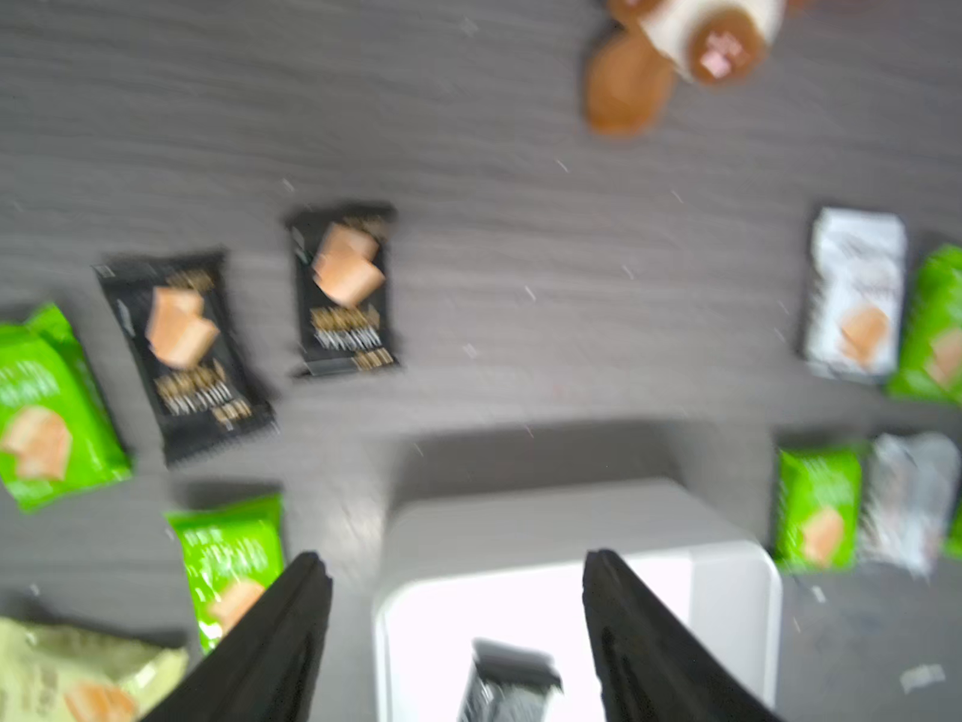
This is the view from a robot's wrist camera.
Which vertical line of a 3x3 composition grid lies farther from the black packet at pixel column 207, row 399: left or right? Right
If the aim is to nudge the black packet at pixel column 207, row 399 so it ends up further from the green packet at pixel column 18, row 367, should the gripper contact the black packet at pixel column 207, row 399 on its right or left side from the camera's perspective? Left
With pixel x growing to the right, is the x of the green packet at pixel column 18, row 367 minus the x of the white packet at pixel column 860, row 242 positive or negative? Negative
